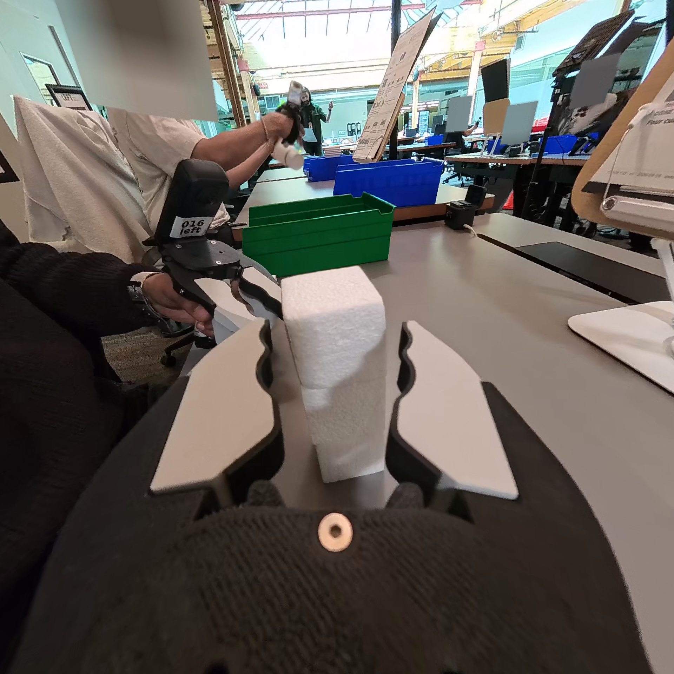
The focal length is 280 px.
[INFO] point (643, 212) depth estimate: 23.4 cm
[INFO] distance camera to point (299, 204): 66.8 cm
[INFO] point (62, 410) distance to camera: 27.1 cm
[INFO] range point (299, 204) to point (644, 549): 71.9 cm
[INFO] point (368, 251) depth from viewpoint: 56.2 cm
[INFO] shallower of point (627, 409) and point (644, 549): point (644, 549)
